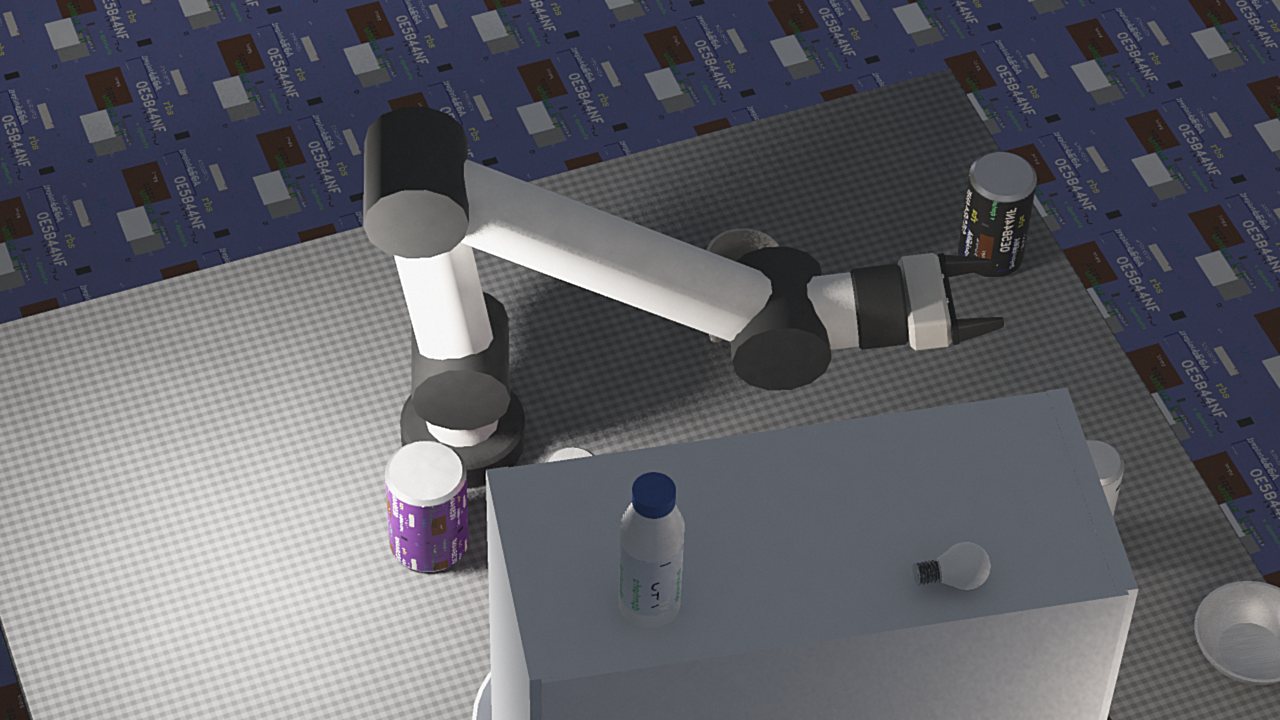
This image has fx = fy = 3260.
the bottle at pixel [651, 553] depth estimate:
7 feet.
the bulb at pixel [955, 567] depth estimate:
8 feet.
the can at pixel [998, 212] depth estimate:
10 feet.
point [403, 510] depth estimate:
10 feet.
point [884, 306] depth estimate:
10 feet.
